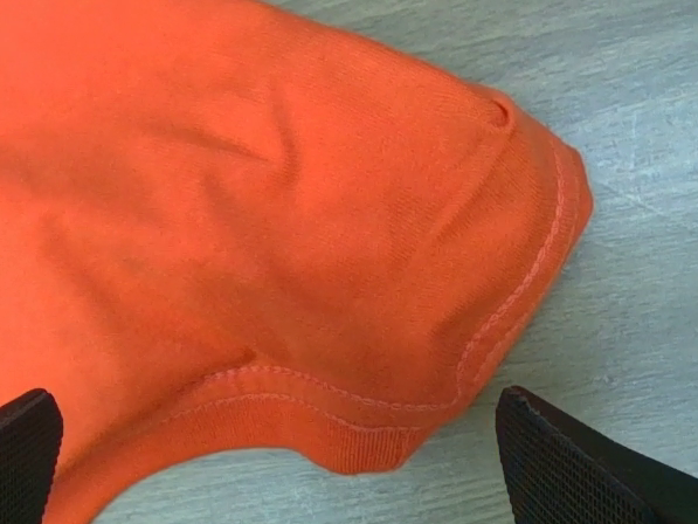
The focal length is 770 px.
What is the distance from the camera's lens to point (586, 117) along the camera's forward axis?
0.676ft

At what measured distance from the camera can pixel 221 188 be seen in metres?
0.203

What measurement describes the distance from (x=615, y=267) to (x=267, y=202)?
0.093 meters

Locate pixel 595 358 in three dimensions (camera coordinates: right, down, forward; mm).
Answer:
(65, 26, 207)

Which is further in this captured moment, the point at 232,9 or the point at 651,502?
the point at 232,9

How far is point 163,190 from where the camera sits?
204 millimetres

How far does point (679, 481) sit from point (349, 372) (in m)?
0.112

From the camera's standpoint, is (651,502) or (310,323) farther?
(310,323)

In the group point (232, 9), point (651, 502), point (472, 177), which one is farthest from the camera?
point (232, 9)

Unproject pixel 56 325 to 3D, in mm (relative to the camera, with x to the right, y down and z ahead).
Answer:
(-81, 18, 206)

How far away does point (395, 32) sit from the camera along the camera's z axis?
0.709ft

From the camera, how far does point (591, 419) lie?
208 millimetres

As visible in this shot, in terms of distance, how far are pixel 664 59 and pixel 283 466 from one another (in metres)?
0.153

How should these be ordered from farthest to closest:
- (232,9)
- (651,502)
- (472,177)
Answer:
(232,9) → (472,177) → (651,502)

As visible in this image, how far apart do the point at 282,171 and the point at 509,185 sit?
0.058 metres

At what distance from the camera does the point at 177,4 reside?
0.716 ft

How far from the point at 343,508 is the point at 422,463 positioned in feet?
0.091

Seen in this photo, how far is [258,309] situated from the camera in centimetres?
19.9

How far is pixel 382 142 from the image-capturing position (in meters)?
0.197

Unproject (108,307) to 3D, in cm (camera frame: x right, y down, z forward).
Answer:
(-6.5, 1.2, 20.2)

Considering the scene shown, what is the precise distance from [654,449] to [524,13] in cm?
12.1

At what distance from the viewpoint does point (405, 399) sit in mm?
201
